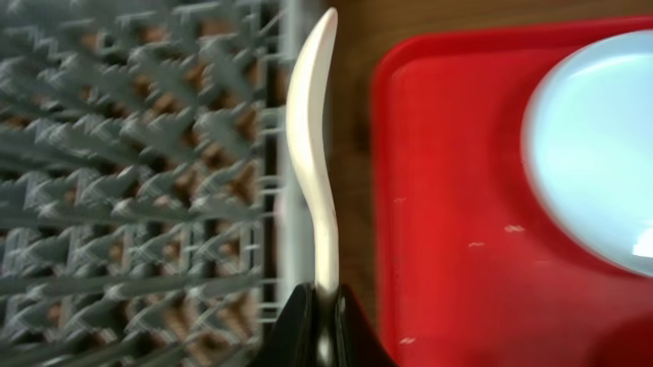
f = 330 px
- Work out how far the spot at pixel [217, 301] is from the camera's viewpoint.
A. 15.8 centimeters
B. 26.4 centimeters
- B
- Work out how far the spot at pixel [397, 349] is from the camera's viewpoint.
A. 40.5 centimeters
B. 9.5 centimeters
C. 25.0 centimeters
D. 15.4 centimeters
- C
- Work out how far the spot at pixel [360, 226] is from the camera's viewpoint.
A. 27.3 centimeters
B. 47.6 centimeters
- A
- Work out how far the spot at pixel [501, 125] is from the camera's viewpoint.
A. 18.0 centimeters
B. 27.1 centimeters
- B
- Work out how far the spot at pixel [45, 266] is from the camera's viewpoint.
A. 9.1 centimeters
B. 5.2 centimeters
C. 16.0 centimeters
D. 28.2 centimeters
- D
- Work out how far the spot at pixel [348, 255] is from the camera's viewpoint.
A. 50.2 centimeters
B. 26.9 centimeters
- B
